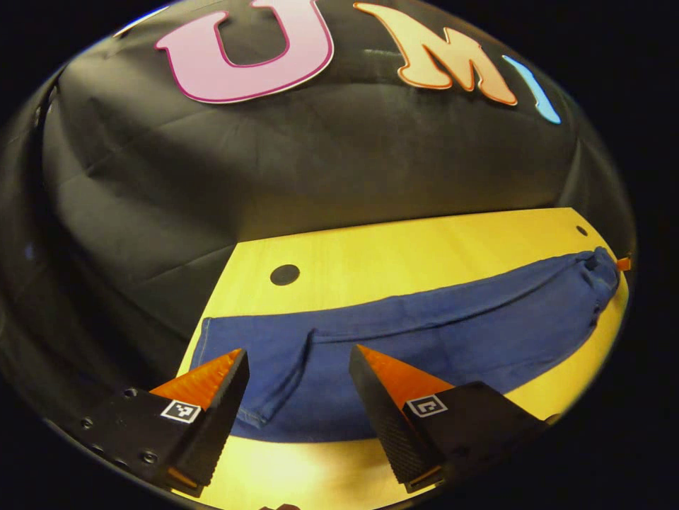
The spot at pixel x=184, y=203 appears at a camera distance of 26 centimetres.
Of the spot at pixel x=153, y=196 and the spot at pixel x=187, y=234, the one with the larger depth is the spot at pixel x=187, y=234.
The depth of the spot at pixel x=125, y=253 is 28 centimetres.
